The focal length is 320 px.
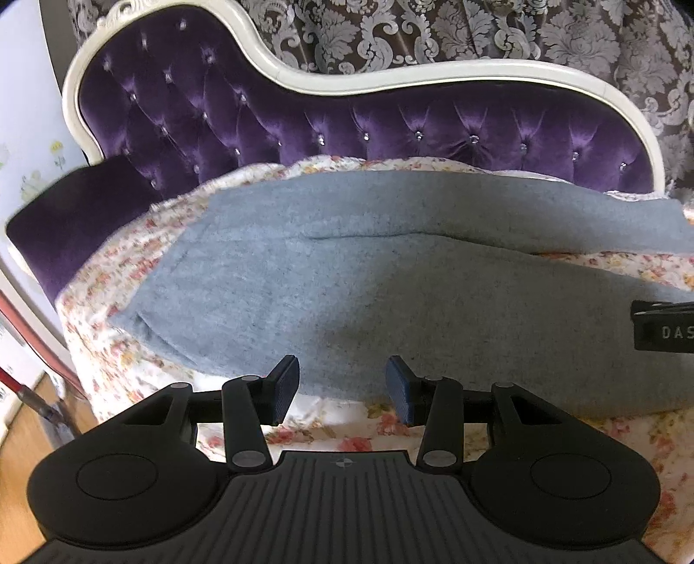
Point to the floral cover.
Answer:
[347, 434]

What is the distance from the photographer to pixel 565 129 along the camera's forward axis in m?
0.396

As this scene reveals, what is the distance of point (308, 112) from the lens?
0.571 meters

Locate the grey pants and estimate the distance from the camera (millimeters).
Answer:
(368, 281), 337 millimeters

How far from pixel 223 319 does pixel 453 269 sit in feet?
0.813

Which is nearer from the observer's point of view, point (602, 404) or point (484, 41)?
point (602, 404)

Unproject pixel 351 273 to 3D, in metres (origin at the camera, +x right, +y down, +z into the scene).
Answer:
(0.009, -0.017, 0.349)

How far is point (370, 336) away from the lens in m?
0.287

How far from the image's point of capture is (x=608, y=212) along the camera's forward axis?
0.369 metres

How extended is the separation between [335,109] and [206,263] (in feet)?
1.276

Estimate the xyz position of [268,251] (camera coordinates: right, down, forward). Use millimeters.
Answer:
(-92, -46, 386)

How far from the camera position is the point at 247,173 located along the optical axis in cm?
62.8

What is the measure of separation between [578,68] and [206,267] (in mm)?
690

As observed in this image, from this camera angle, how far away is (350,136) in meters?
0.572

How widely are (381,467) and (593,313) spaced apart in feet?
1.019

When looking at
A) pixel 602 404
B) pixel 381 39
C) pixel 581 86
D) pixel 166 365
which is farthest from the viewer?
pixel 381 39

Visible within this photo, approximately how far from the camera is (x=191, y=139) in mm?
615

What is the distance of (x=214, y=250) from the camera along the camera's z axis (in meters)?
0.409
